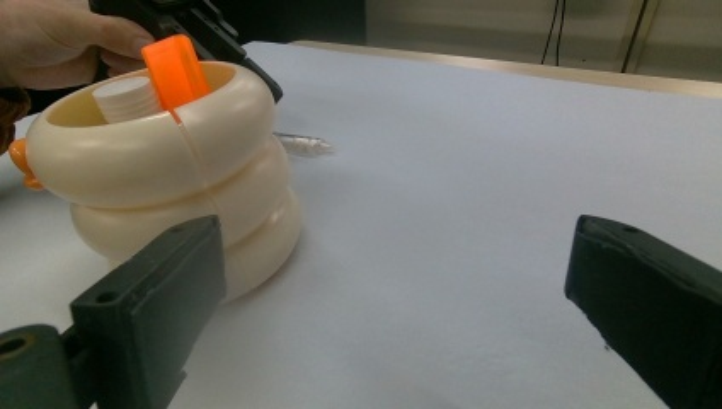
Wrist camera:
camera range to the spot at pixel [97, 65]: 26.9 centimeters
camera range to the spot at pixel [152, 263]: 7.0 centimeters
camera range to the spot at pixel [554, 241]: 19.8 centimeters
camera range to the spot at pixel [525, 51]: 139.4 centimeters
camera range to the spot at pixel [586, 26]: 125.6 centimeters
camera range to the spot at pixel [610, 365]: 14.3 centimeters
